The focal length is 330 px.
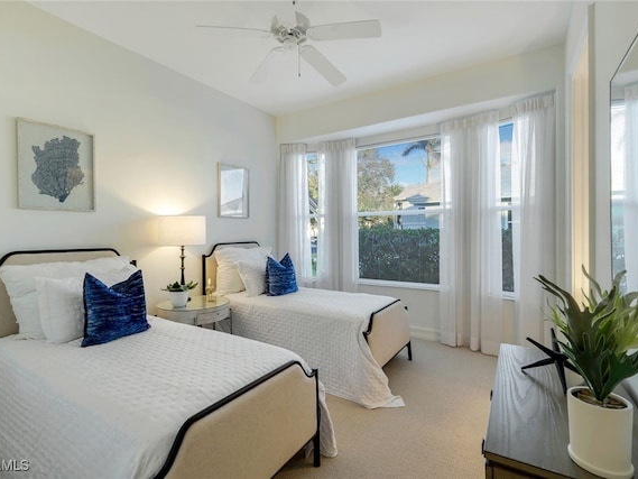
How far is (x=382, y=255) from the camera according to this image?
14.1 feet

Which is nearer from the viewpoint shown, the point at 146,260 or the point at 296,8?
the point at 296,8

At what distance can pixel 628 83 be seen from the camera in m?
1.17

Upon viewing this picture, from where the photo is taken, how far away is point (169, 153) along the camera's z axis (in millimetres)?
3149

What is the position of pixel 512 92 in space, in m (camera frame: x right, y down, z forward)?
(1.76, -1.33, 3.06)

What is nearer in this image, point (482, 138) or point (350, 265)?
point (482, 138)

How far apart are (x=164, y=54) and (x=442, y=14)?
90.5 inches

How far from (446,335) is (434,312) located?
302 millimetres

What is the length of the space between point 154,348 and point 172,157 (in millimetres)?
2027

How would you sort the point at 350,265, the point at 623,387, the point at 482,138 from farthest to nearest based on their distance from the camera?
the point at 350,265 > the point at 482,138 > the point at 623,387

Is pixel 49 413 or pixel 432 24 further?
pixel 432 24

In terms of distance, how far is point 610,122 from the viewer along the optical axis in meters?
1.37

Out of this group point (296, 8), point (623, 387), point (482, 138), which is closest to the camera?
point (623, 387)

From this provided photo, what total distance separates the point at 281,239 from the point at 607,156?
3.61m

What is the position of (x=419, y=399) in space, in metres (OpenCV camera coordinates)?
(0.76, 1.21, 2.52)

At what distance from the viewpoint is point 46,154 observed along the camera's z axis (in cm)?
229

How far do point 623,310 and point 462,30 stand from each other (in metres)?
2.53

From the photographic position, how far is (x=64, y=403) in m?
1.31

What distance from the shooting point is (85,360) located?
161 cm

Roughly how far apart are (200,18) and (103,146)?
124 cm

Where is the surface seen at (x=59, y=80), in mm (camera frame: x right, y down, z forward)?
(-1893, -1162, 2373)

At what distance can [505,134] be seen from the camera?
343 cm

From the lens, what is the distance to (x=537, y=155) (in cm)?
306
